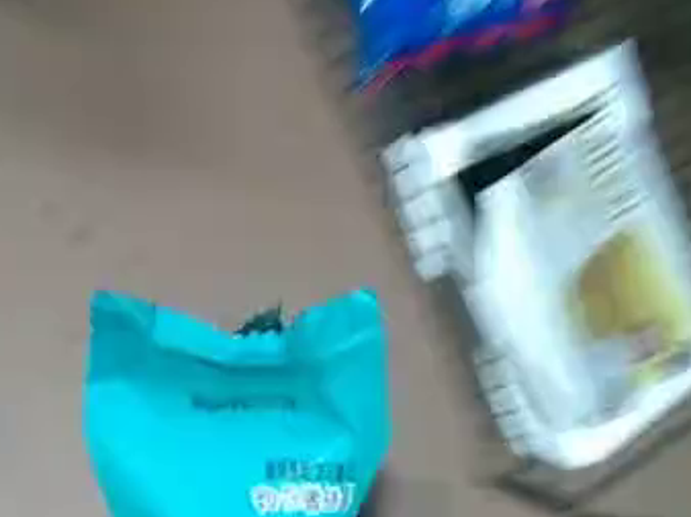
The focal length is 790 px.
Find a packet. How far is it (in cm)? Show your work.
Pixel: (538, 197)
Edge pixels: (505, 98), (625, 444)
Size in pixels = √((625 - 505)² + (444 - 98)²) = 366 px
Actual size ≈ 15.8 cm
Depth = focal length × actual size / size in pixels = 790 × 15.8 / 366 = 34.1 cm
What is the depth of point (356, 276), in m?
0.36
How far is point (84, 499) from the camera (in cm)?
33.7
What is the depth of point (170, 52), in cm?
33.2
